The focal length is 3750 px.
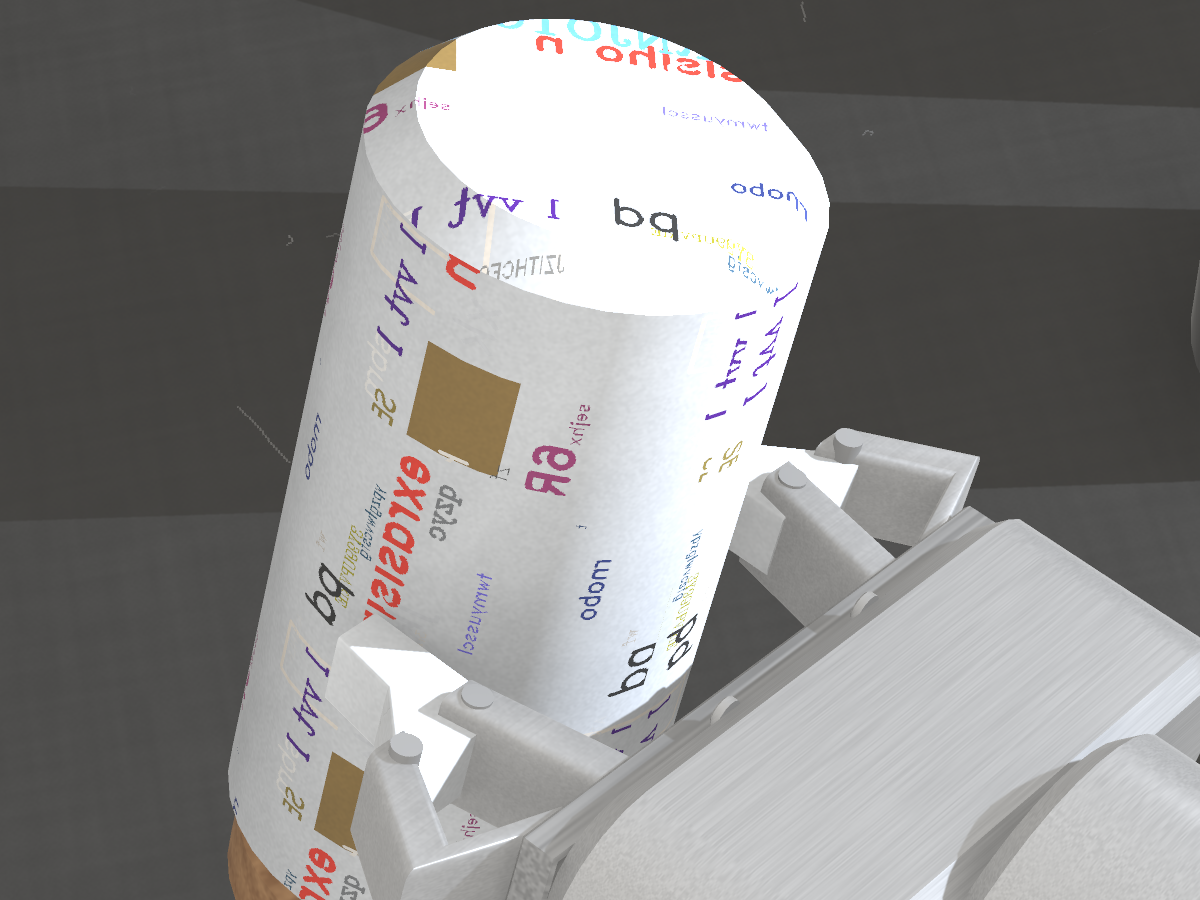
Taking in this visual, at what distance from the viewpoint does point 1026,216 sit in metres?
1.003

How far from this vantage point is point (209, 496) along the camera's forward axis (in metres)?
0.954

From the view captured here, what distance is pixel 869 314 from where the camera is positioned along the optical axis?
984 millimetres

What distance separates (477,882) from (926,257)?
523mm

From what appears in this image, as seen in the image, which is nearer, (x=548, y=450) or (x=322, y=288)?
(x=548, y=450)

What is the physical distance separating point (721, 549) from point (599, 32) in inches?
2.96

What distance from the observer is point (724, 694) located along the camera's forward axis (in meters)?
0.521

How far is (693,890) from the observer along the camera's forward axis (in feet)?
1.578

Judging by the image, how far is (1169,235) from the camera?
998mm

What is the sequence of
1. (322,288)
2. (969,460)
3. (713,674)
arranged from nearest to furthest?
(969,460)
(713,674)
(322,288)

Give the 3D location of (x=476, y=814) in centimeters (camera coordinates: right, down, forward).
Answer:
(-1.7, 5.0, 51.8)

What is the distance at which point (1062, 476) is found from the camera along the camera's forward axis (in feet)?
3.117

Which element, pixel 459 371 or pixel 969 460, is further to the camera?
pixel 969 460

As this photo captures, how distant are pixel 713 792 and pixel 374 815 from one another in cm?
4.5

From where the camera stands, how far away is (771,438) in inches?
37.80

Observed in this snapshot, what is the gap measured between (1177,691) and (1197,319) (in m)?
0.443

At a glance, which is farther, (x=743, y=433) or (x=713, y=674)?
(x=713, y=674)

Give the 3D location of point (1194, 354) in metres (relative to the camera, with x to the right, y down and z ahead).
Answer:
(0.154, -0.025, 0.972)

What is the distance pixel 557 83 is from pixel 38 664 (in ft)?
1.460

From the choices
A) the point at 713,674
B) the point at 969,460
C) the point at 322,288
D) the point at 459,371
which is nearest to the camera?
the point at 459,371

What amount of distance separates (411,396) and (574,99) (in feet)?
0.153

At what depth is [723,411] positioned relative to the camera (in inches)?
19.89

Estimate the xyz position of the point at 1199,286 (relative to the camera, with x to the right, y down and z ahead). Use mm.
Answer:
(153, -42, 957)
